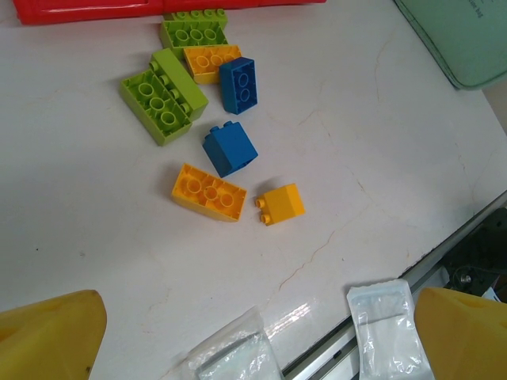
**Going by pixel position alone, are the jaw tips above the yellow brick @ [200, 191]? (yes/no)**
No.

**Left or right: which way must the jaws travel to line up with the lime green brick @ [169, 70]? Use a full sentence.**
For alignment with the lime green brick @ [169, 70], the direction of travel is left.

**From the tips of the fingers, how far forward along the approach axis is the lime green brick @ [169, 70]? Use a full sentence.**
Looking down the gripper's axis, the fingertips are behind the lime green brick @ [169, 70] by 22.8 cm.

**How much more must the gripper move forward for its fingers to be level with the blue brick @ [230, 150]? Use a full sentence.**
In the pointing direction, the distance still to close between the jaws and the blue brick @ [230, 150] is 20.2 cm.

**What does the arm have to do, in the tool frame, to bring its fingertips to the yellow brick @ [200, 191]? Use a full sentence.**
Move the gripper 5.0 cm left, 4.9 cm down and 17.7 cm forward.

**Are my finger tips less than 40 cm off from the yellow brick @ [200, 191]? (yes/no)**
yes

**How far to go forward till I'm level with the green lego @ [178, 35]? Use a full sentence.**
The gripper's remaining advance to be level with the green lego @ [178, 35] is 27.8 cm.

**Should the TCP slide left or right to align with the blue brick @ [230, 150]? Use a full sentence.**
To reach the blue brick @ [230, 150], the hand has to go left.

